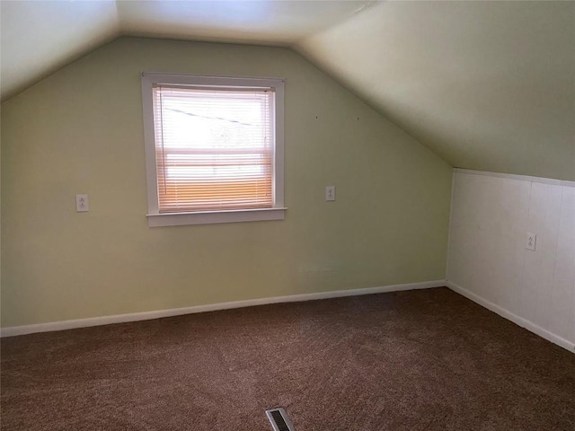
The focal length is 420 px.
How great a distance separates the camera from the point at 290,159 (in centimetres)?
328

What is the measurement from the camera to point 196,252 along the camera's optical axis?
319 centimetres

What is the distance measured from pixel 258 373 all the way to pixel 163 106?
1.91 meters

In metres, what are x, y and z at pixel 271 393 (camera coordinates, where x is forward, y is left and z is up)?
(2.26, 0.09, -0.97)

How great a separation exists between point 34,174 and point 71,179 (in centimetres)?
22

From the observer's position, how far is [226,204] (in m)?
3.21

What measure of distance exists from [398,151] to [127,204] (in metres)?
2.22

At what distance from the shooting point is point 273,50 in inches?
122

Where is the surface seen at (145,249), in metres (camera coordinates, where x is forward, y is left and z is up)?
(3.07, 1.05, -0.25)

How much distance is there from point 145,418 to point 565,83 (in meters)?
2.47

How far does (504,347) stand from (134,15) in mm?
3037

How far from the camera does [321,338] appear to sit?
9.43 feet

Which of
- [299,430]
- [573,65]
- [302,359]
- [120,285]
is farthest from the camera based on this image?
[120,285]

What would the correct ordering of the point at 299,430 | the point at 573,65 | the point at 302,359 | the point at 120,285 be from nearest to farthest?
the point at 573,65 → the point at 299,430 → the point at 302,359 → the point at 120,285

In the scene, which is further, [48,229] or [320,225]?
[320,225]

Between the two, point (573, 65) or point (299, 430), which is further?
point (299, 430)

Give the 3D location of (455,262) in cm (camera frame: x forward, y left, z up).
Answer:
(375, -152, -43)

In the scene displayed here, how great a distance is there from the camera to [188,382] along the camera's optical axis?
2.35 meters

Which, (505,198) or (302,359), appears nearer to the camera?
(302,359)

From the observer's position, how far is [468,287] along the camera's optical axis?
11.8 feet

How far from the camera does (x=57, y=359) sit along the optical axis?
2568 millimetres

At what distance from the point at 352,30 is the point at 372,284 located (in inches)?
86.2

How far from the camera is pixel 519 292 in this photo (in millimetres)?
3055
